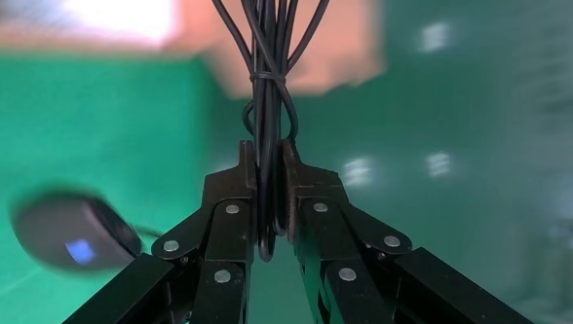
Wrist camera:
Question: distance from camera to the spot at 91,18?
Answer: 334 mm.

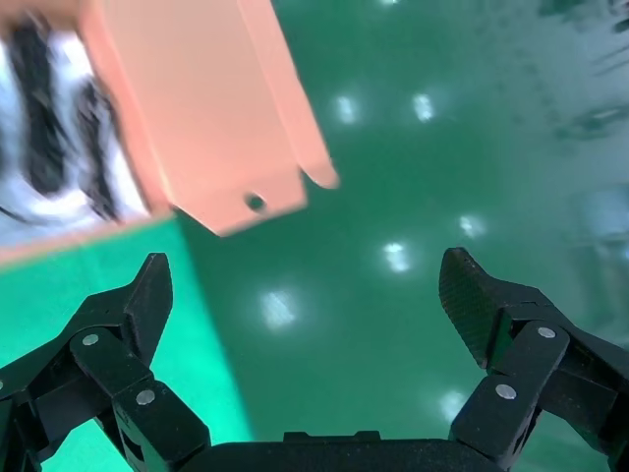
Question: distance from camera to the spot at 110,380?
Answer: 83 mm.

